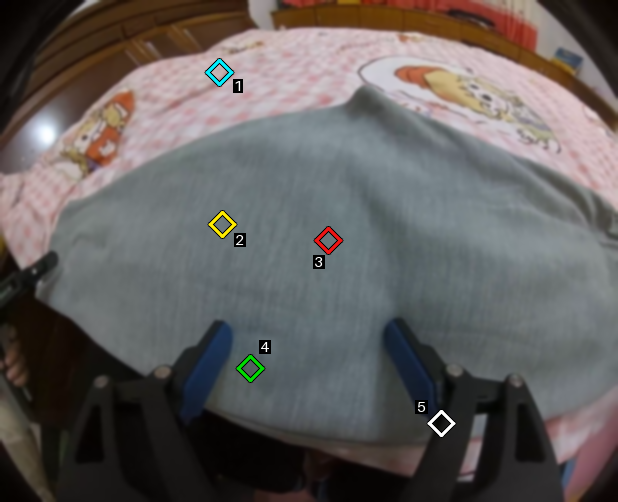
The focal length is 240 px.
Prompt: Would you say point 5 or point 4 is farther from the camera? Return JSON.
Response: {"value": "point 4"}

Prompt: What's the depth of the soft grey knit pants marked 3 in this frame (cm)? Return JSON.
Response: {"value_cm": 11.8}

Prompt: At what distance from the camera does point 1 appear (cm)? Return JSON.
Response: {"value_cm": 33.1}

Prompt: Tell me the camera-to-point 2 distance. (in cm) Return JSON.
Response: {"value_cm": 13.1}

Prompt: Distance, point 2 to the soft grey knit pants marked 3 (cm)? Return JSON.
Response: {"value_cm": 6.2}

